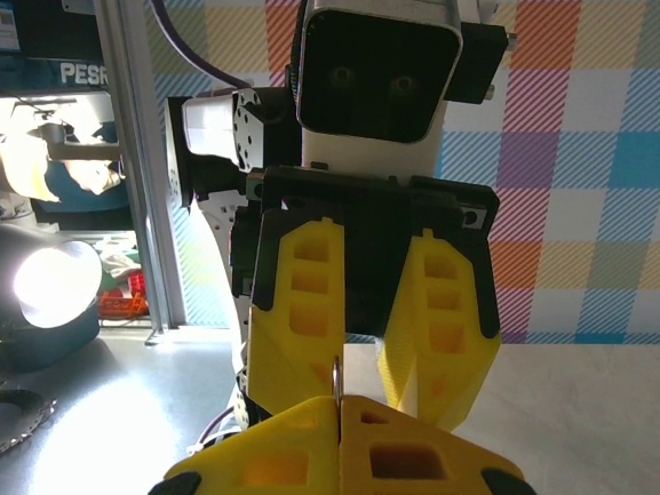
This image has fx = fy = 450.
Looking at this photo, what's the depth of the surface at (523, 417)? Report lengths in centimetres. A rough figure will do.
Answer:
58 centimetres
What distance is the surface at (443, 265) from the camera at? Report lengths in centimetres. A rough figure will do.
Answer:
14 centimetres
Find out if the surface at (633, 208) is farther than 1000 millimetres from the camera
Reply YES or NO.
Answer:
NO
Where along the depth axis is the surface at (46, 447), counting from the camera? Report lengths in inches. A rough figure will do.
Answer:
21 inches
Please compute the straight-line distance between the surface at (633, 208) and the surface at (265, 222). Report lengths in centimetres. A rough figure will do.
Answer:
76 centimetres
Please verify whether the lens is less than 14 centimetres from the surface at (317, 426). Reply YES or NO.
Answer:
YES
